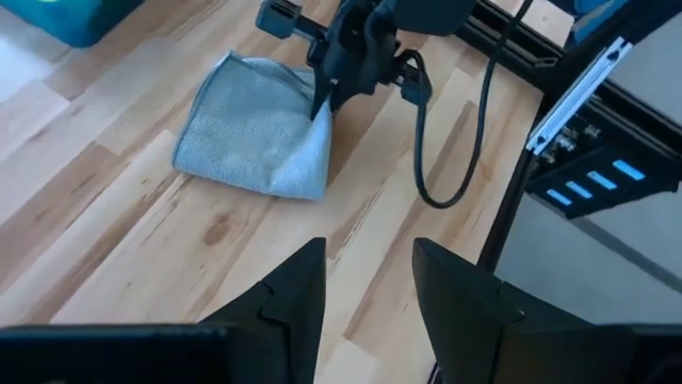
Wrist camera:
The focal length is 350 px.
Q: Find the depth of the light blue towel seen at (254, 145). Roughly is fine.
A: 14 in
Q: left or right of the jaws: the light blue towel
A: Left
